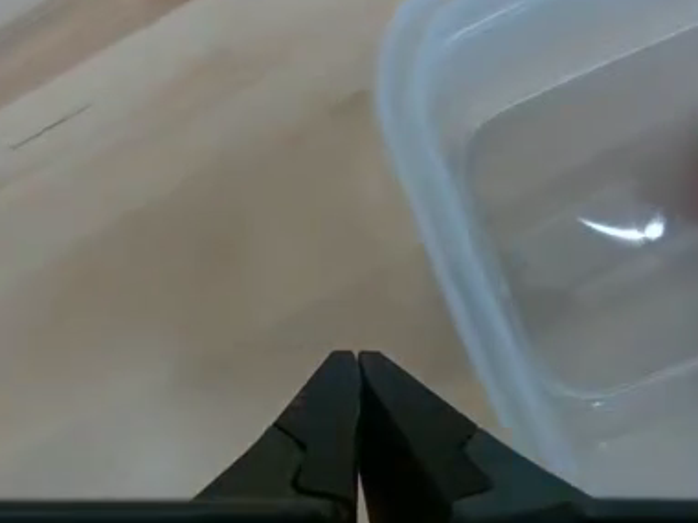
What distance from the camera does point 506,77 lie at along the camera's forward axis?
0.528 feet

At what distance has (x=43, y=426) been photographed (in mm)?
159

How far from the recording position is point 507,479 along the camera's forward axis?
6.2 centimetres

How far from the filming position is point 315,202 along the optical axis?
16.0cm

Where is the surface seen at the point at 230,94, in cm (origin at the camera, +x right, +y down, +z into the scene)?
(-3.2, -4.5, 16.1)

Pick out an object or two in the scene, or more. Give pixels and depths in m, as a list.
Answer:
- tub wall (469,289): 0.160 m

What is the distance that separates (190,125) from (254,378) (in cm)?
7.1

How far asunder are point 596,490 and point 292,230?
10.6cm

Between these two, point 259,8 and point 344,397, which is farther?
point 259,8

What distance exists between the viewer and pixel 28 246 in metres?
0.160

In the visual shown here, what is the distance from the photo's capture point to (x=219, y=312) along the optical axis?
16.0cm

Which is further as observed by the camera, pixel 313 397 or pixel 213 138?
pixel 213 138

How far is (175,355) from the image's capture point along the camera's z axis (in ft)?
0.524

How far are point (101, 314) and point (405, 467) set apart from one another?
116mm

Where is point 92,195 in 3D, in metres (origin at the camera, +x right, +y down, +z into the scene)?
(-0.071, -0.018, 0.160)

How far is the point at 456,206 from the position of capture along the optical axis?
0.160m

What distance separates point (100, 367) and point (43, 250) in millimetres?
36
